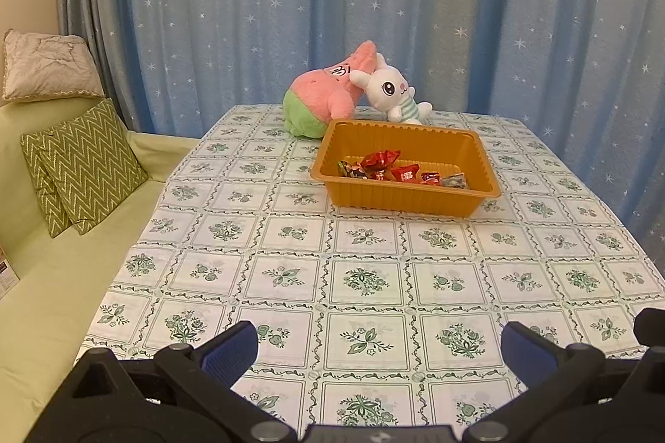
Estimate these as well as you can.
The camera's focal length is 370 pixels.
Which border of the image, right or left, is nearer to the orange plastic tray @ x=444, y=151?
=> right
Which image half, right or left, should the arm drop a lid in so it is on the other side from the part of the orange plastic tray @ x=444, y=151?
=> left
